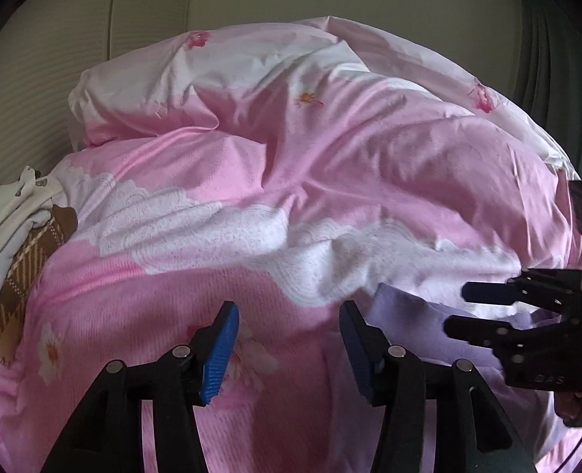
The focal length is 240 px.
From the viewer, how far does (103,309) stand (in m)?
0.146

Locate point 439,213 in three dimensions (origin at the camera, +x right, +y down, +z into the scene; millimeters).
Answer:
(187, -31, 262)

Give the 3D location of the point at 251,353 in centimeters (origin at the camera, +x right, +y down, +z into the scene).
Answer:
(-2.9, 8.5, 15.9)

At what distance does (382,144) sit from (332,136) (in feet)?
0.237

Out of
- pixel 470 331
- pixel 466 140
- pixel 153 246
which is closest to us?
pixel 470 331

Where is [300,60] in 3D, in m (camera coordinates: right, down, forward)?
(0.016, -0.293, 0.322)

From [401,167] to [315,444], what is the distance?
1.060 feet

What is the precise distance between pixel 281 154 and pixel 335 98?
0.117 meters

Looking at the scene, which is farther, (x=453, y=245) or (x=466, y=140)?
(x=466, y=140)

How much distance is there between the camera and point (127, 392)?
5.3 centimetres

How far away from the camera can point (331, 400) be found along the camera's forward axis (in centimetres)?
13.7

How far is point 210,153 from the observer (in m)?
0.312

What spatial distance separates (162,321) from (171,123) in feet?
1.148

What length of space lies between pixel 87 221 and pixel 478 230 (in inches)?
20.21

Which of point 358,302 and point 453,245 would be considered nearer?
point 358,302

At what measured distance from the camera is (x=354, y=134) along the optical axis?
314 millimetres

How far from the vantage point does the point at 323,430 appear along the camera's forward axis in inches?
4.79

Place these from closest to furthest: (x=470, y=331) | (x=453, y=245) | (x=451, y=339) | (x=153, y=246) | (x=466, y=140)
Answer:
(x=470, y=331)
(x=451, y=339)
(x=153, y=246)
(x=453, y=245)
(x=466, y=140)

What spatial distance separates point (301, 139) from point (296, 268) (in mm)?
199

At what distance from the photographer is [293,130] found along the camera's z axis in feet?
1.051

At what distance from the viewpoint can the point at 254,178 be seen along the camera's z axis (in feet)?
1.099

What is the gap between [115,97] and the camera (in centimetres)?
31.8
